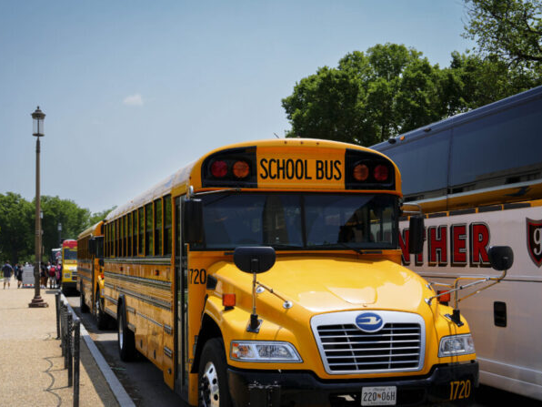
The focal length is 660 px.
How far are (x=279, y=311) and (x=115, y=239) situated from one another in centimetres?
890

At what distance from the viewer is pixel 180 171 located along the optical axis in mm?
7488

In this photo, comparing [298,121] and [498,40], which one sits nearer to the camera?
[498,40]

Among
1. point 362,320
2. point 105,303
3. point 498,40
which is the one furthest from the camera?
point 498,40

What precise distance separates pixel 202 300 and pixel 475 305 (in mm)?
3363

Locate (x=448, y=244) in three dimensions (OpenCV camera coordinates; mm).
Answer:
(2206, 508, 8263)

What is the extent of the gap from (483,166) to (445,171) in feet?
2.82

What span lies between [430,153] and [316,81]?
96.3 ft

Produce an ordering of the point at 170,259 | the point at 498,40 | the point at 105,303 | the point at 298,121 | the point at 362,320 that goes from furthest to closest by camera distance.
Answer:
1. the point at 298,121
2. the point at 498,40
3. the point at 105,303
4. the point at 170,259
5. the point at 362,320

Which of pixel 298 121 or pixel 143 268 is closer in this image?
pixel 143 268

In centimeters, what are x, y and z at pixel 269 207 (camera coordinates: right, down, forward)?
(-1, 4, 637)

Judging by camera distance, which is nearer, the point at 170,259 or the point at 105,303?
the point at 170,259

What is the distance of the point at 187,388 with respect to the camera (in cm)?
662

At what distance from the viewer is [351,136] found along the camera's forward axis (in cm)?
3646

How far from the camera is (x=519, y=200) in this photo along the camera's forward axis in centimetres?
726

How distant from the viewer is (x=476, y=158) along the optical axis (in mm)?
8386

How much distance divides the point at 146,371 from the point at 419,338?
6509 mm

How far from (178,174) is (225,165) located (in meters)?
1.26

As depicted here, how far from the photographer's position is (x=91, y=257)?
18.4m

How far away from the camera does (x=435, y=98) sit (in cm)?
3514

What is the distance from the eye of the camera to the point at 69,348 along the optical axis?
855 centimetres

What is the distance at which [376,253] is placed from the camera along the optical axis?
6.53 meters

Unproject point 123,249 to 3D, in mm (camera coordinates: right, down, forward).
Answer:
(-2721, 854, 12036)
